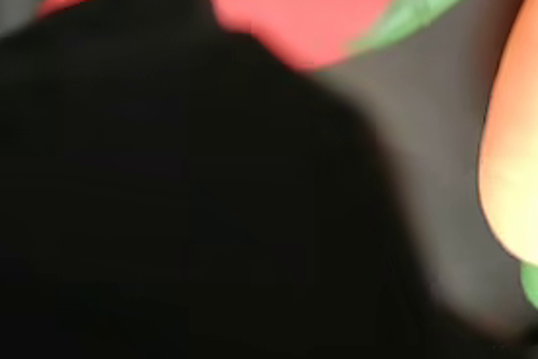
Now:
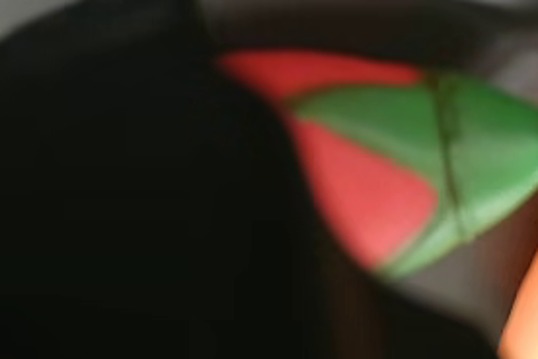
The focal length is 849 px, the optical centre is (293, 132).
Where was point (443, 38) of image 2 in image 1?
out of view
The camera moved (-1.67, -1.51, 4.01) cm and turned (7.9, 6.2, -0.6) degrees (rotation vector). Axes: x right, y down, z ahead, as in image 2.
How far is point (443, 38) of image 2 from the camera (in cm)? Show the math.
Match in image 1: out of view, so can't triangulate
Depth ≈ 13.2 cm
